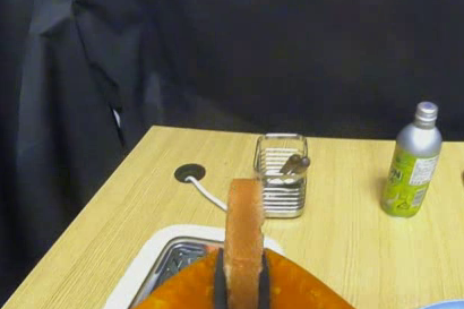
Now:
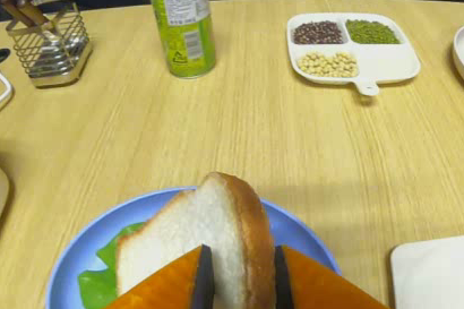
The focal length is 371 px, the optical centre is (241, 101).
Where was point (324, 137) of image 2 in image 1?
out of view
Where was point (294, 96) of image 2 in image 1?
out of view
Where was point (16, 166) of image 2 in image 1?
hidden
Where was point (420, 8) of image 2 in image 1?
out of view
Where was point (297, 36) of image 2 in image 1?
out of view
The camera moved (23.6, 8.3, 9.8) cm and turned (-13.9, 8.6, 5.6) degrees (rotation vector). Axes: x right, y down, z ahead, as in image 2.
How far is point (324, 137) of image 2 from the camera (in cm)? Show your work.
Match in image 1: out of view, so can't triangulate
Depth ≈ 35.5 cm
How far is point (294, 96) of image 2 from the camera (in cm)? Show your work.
Match in image 1: out of view, so can't triangulate
Depth ≈ 41.0 cm
